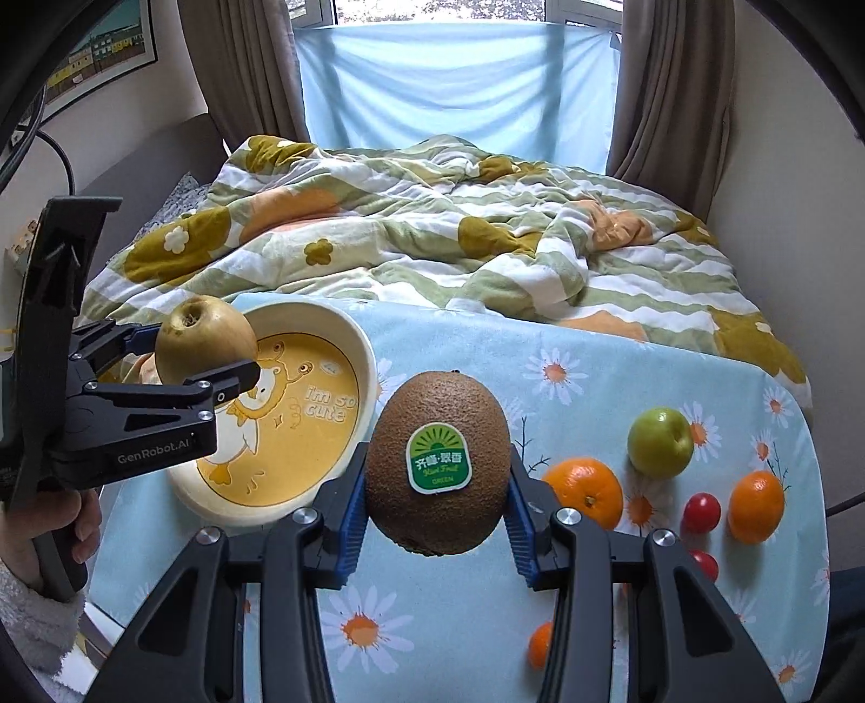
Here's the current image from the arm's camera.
Query: Suppose the camera sits at the origin with axes x right, y down, z forward. Where, in centimetres, is the green apple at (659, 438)?
Result: [14.8, 4.4, 17.7]
Query: Identify the brown kiwi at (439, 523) and give its position relative to the camera as x, y, z in centimetres, using the axes x right, y down, z forward.
Result: [0.2, 4.2, 8.5]
